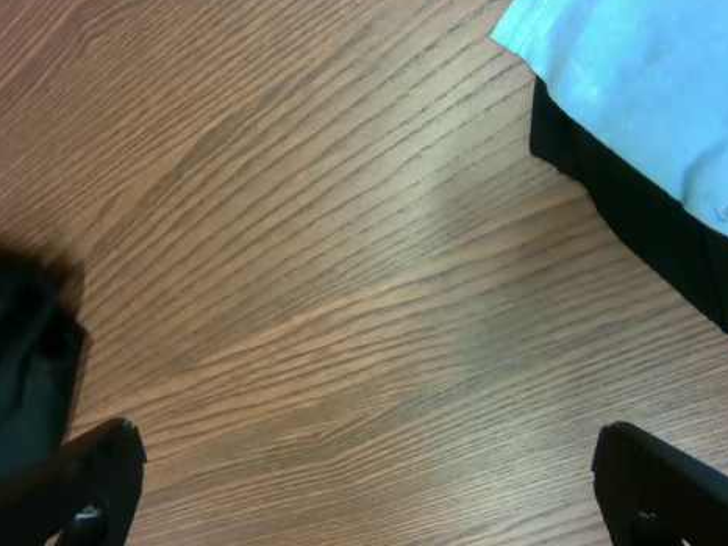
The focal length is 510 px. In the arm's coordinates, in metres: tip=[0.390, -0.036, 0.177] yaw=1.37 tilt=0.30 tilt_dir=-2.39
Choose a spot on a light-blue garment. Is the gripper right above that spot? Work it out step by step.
Light-blue garment: pixel (710, 75)
Going straight down, the gripper lands at: (455, 243)
Offset right in the image ≈ 0.100 m
Offset up in the image ≈ 0.080 m
Image right, in the arm's axes = (cos(yaw), sin(yaw)) = (cos(1.37), sin(1.37)) = (0.199, 0.980)
Image up, in the arm's axes = (-sin(yaw), cos(yaw)) = (-0.980, 0.199)
Move = offset right * image right + offset up * image up = 0.100 * (0.199, 0.980) + 0.080 * (-0.980, 0.199) = (-0.058, 0.114) m
Target = tip + move = (0.390, -0.036) + (-0.058, 0.114) = (0.332, 0.078) m
Distance to move = sqrt((-0.058)^2 + 0.114^2) = 0.128 m
Lined up (within 0.02 m)? 0.128 >= 0.02, so no
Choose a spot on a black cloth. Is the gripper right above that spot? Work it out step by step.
Black cloth: pixel (710, 265)
Going straight down, the gripper lands at: (455, 243)
Offset right in the image ≈ 0.116 m
Offset up in the image ≈ 0.000 m
Image right, in the arm's axes = (cos(yaw), sin(yaw)) = (cos(1.37), sin(1.37)) = (0.199, 0.980)
Image up, in the arm's axes = (-sin(yaw), cos(yaw)) = (-0.980, 0.199)
Move = offset right * image right + offset up * image up = 0.116 * (0.199, 0.980) + 0.000 * (-0.980, 0.199) = (0.023, 0.114) m
Target = tip + move = (0.390, -0.036) + (0.023, 0.114) = (0.413, 0.078) m
Distance to move = sqrt(0.023^2 + 0.114^2) = 0.116 m
Lined up (within 0.02 m)? 0.116 >= 0.02, so no
